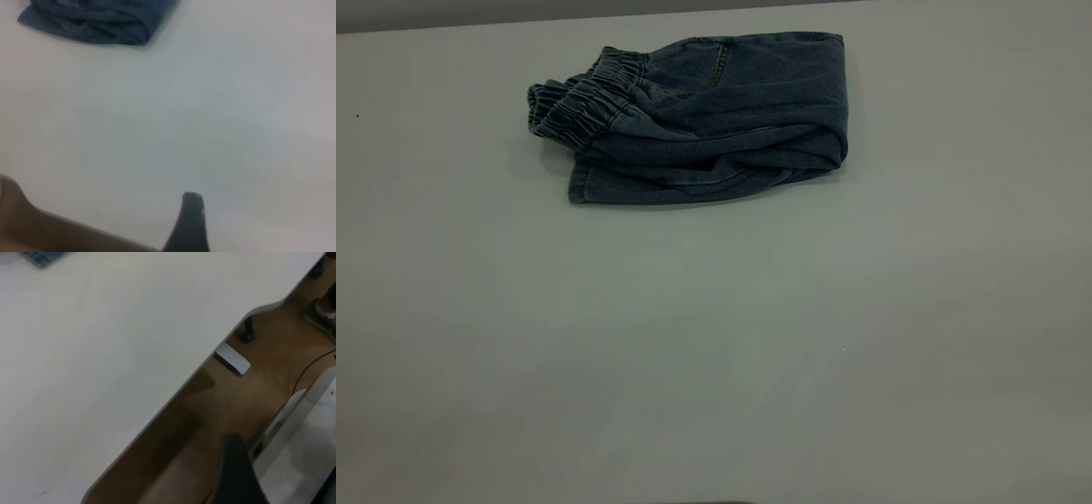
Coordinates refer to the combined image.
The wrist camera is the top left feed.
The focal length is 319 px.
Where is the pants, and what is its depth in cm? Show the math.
Pixel: (95, 21)
Endpoints: (19, 22), (160, 22)
Apparent span = 160 - 19 = 141 px
Real span ≈ 24.0 cm
Depth = focal length · real span / apparent span = 319 · 24.0 / 141 = 54.3 cm
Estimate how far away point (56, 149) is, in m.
0.429
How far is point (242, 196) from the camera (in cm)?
39.9
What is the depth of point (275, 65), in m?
0.502
